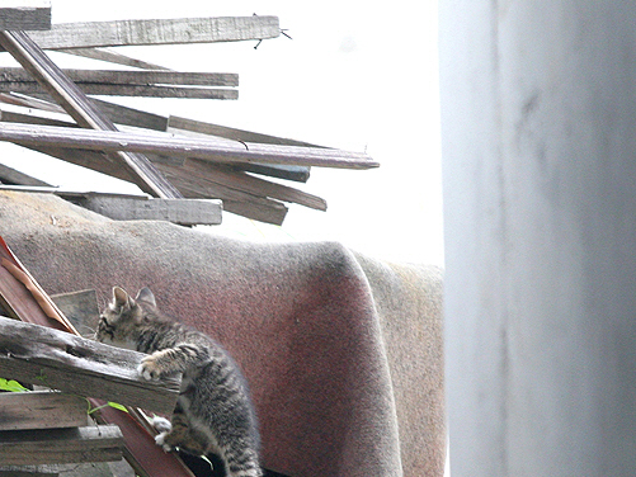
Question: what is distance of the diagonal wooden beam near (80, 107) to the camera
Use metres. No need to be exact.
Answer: Depth: 1.82 metres.

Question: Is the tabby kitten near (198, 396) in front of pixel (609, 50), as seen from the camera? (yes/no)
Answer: no

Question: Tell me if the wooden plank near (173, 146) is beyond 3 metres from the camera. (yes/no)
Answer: no

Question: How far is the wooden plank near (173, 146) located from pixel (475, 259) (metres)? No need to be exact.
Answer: Roughly 0.82 metres in a straight line.

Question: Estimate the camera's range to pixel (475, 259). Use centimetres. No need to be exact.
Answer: Close to 97 centimetres.

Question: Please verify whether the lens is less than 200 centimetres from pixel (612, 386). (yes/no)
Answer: yes

